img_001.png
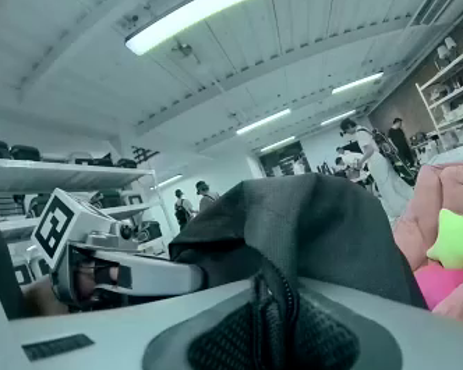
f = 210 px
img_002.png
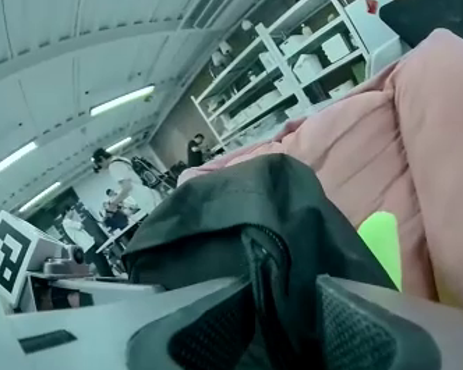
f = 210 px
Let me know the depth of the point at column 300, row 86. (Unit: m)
2.51 metres
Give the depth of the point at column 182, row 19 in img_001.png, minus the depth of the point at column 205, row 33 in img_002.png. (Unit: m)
-2.01 metres
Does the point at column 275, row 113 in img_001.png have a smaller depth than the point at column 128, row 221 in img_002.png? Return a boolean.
false
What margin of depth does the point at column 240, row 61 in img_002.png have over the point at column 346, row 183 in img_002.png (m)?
2.71 metres
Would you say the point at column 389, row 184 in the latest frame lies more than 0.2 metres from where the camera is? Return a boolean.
true
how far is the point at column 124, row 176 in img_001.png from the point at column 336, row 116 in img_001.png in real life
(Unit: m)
4.53 metres
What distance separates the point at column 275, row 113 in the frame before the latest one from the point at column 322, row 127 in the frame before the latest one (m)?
1.36 metres
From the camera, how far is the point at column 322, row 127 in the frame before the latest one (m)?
4.62 metres
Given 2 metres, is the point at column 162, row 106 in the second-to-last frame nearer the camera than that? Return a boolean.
false
